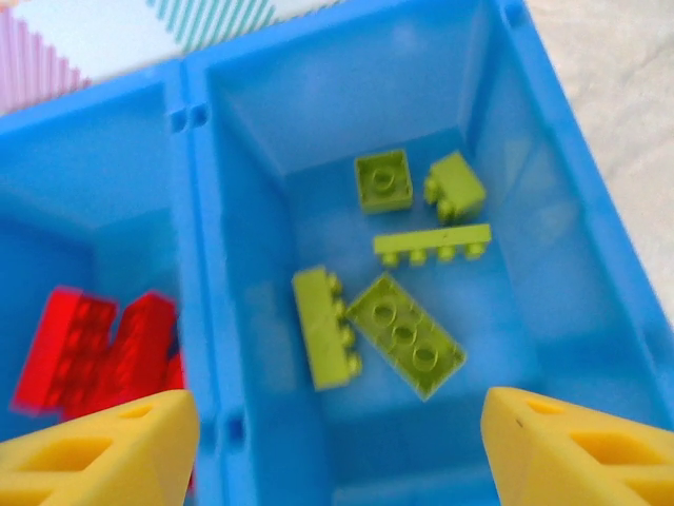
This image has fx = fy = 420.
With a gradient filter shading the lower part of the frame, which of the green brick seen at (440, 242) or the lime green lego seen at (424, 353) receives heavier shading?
The lime green lego.

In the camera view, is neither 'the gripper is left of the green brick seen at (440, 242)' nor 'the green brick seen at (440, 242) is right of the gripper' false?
Yes.

